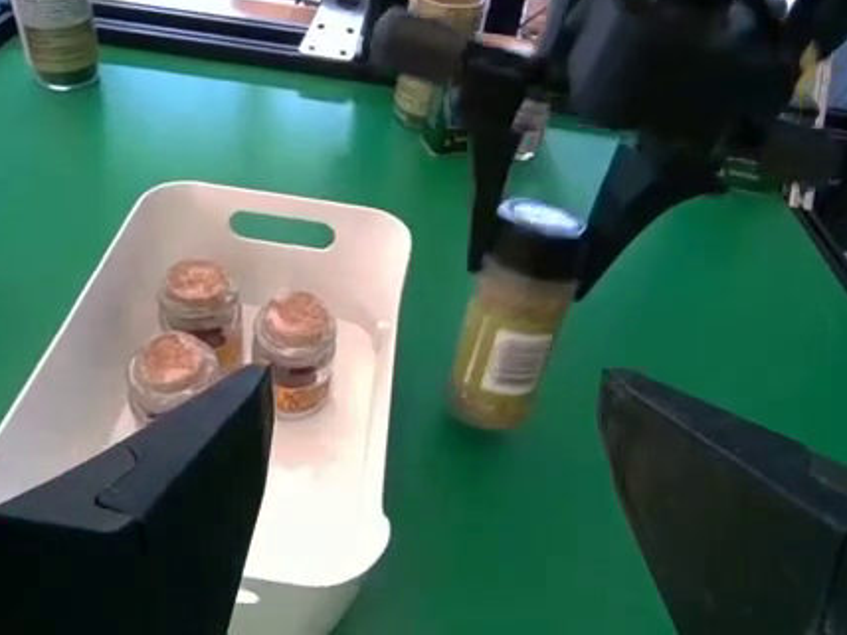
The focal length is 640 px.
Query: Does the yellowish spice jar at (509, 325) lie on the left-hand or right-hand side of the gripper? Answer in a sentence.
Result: In this image, the yellowish spice jar at (509, 325) sits on the gripper's right.
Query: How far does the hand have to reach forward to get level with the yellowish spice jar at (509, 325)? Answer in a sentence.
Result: To be level with the yellowish spice jar at (509, 325), the gripper must still advance 6.4 inches.
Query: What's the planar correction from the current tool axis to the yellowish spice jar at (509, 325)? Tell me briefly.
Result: Move the gripper 2.1 inches right and 2.2 inches down.
